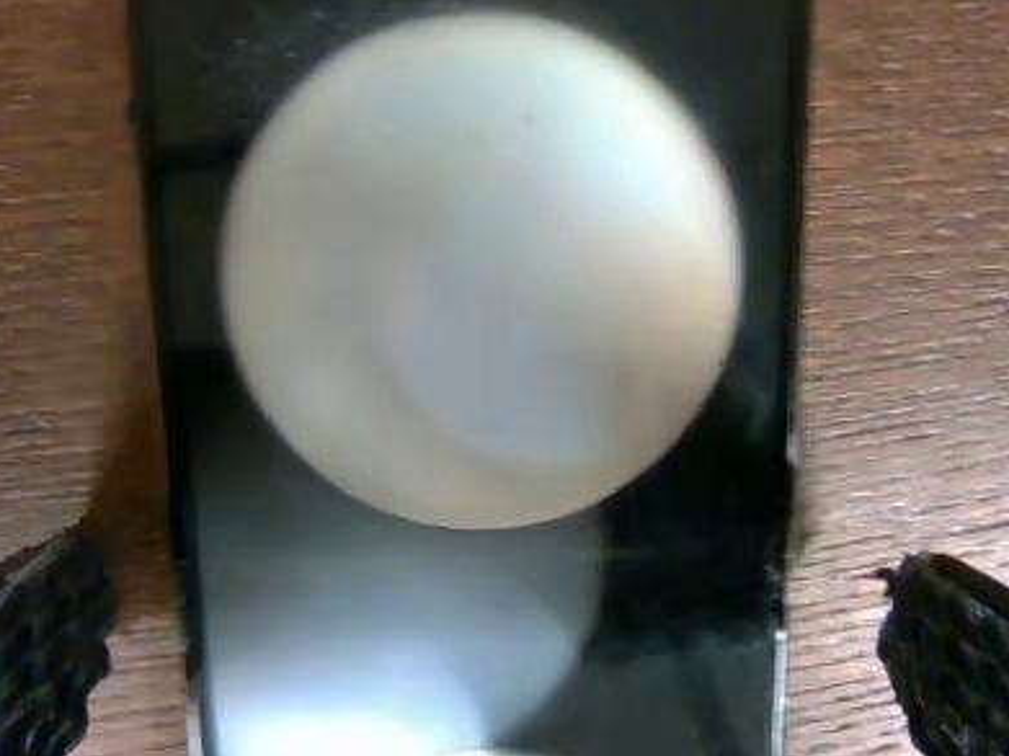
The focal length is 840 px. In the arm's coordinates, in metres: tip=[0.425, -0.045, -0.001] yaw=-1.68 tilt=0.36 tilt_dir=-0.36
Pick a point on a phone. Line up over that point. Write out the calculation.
Phone: pixel (473, 21)
Going straight down, the gripper lands at: (505, 570)
Gap right in the picture ≈ -0.004 m
Gap up in the picture ≈ 0.064 m
Picture right, in the arm's axes = (cos(yaw), sin(yaw)) = (cos(-1.68), sin(-1.68)) = (-0.109, -0.994)
Picture up, in the arm's axes = (-sin(yaw), cos(yaw)) = (0.994, -0.109)
Move = gap right * picture right + gap up * picture up = -0.004 * (-0.109, -0.994) + 0.064 * (0.994, -0.109) = (0.064, -0.003) m
New position = tip + move = (0.425, -0.045) + (0.064, -0.003) = (0.489, -0.048) m
Length of the move = sqrt(0.064^2 + (-0.003)^2) = 0.064 m
Lined up before moving (within 0.02 m)? 0.064 >= 0.02, so no
